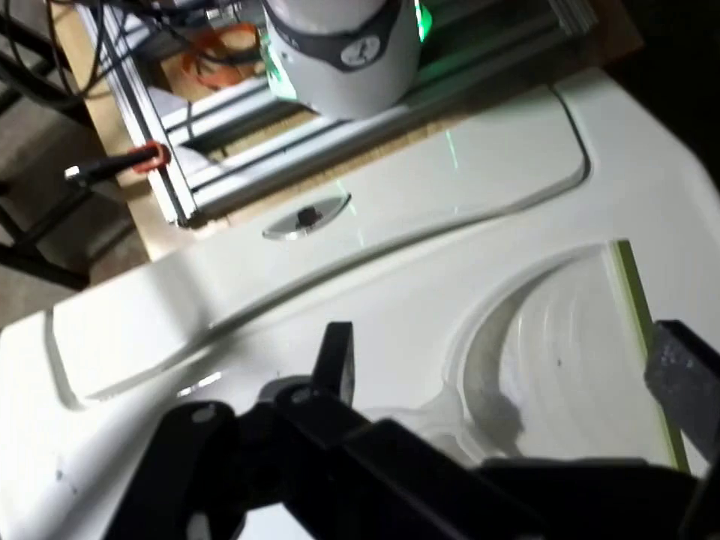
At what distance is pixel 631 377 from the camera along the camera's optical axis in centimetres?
43.6

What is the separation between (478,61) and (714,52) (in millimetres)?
1048

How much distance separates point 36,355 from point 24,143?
1203 millimetres

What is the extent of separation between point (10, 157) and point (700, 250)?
5.351 feet

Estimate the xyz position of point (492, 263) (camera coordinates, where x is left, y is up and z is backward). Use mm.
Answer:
(-114, 5, -466)

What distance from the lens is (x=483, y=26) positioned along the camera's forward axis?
57.4cm

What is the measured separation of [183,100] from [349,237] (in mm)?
263

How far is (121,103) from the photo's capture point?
62.9 cm

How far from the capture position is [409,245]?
49.5 cm

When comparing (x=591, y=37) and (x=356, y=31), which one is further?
(x=591, y=37)

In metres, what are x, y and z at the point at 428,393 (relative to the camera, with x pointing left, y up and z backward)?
(-0.058, -0.103, -0.457)

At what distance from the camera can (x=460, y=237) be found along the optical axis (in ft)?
1.57

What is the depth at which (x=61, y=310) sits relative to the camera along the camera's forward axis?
559 millimetres

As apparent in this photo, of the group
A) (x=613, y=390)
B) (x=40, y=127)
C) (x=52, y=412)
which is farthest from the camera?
(x=40, y=127)

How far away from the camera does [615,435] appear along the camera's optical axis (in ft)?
1.41

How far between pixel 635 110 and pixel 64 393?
579 mm

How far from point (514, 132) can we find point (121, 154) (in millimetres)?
403

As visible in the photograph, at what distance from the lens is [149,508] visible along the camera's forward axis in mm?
87

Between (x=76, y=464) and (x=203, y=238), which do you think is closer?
(x=76, y=464)

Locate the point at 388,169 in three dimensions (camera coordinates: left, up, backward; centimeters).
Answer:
(-2.9, 10.1, -55.0)

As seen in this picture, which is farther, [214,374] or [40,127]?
[40,127]

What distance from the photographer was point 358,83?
0.51 m

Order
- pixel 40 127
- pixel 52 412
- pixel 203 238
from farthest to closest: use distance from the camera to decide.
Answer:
pixel 40 127 → pixel 203 238 → pixel 52 412
